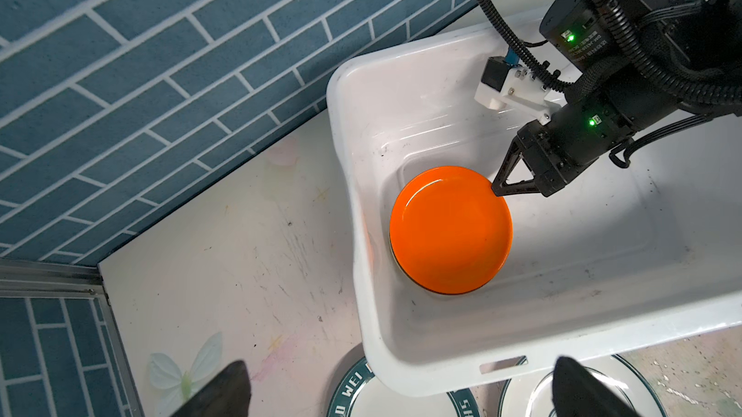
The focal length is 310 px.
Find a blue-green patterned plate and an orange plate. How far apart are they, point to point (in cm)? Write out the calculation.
Blue-green patterned plate: at (372, 416), depth: about 36.5 cm
Orange plate: at (449, 221), depth: about 40.2 cm
Difference in the image plane: about 23.2 cm
Depth difference = 40.2 - 36.5 = 3.7 cm
Straight-line distance = sqrt(difference in the image plane^2 + depth difference^2) = sqrt(23.2^2 + 3.7^2) = 23.5 cm
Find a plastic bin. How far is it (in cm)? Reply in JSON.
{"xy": [697, 242], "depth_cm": 37.8}
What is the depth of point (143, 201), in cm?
44.8
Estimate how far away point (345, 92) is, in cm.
34.5
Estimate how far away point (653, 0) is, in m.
0.198
